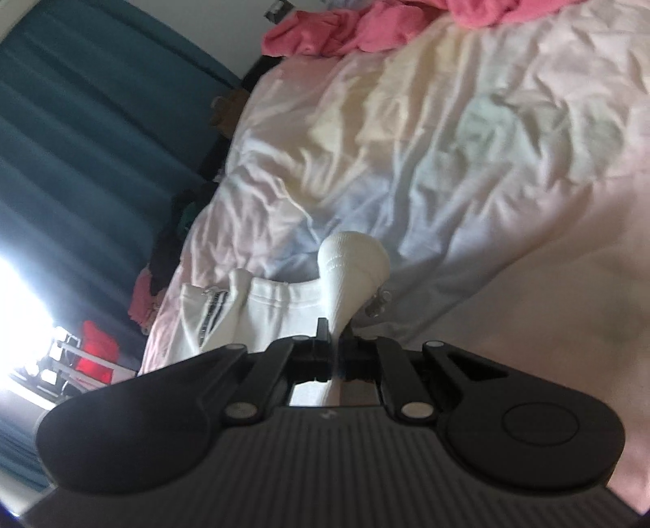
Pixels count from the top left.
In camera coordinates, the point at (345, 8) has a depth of 61.5 centimeters.
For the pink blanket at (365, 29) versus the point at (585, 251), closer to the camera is the point at (585, 251).
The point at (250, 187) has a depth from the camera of 51.1 centimeters.
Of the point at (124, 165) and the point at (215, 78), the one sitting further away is the point at (215, 78).
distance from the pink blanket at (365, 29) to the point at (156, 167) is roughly 140.4 centimeters
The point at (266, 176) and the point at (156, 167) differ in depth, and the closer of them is the point at (266, 176).
